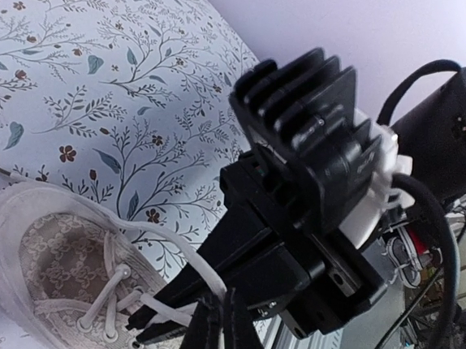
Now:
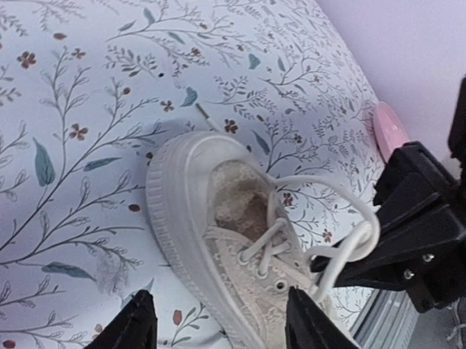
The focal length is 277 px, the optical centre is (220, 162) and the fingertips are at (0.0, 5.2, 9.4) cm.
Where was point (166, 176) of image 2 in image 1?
out of view
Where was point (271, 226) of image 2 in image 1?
[110, 279]
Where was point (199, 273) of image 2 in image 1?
[49, 347]
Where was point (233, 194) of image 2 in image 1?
[62, 249]
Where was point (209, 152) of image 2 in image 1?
[14, 216]
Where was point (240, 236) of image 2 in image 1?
[75, 301]
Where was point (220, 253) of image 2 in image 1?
[56, 327]
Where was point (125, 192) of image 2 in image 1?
out of view
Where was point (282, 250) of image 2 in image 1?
[130, 302]
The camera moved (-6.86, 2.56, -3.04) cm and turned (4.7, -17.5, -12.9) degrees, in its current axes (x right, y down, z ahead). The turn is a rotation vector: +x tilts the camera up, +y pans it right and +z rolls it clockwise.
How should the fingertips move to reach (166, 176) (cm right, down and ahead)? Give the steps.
Match in image 1: out of view, so can't triangulate
Depth ≈ 17.1 cm
Right of the camera = (x − centre x) × depth / focal length = (166 − 220) × 17.1 / 277 = -3.3 cm
Down from the camera = (y − centre y) × depth / focal length = (176 − 162) × 17.1 / 277 = 0.9 cm
From the fingertips = (right, down, depth) − fingertips = (-3.3, 0.9, 17.1) − (0.0, 5.2, 9.4) = (-3.3, -4.3, 7.7) cm
Is that point where the fingertips would close? no
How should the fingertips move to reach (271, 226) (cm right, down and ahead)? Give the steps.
Match in image 1: (110, 279)
Lens distortion: too large to triangulate
Depth ≈ 18.3 cm
Right of the camera ≈ 3.5 cm
Down from the camera ≈ 4.4 cm
From the fingertips = (right, down, depth) − fingertips = (3.5, 4.4, 18.3) − (0.0, 5.2, 9.4) = (3.5, -0.8, 8.9) cm
Is that point where the fingertips would close? no
